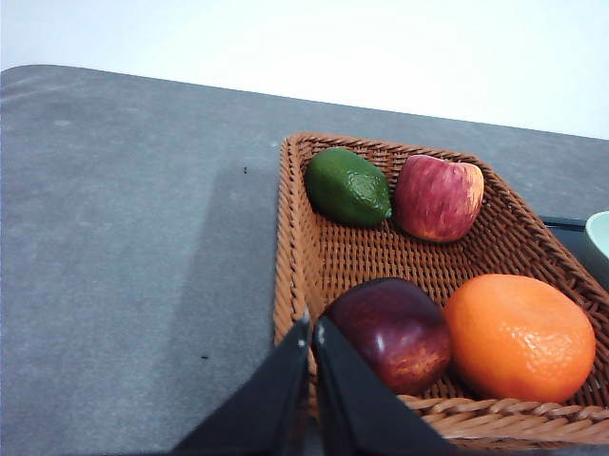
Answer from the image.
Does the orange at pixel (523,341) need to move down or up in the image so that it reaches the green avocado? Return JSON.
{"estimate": "up"}

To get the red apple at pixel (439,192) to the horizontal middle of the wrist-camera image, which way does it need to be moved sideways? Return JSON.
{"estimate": "left"}

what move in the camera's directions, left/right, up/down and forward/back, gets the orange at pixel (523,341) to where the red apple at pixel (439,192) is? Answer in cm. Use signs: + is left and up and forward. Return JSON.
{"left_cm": 0.5, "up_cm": 8.3, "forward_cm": 12.5}

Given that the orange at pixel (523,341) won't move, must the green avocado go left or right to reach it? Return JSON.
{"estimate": "right"}

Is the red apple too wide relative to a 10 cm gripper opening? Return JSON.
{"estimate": false}

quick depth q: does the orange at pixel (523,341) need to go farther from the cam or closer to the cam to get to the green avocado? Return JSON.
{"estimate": "farther"}

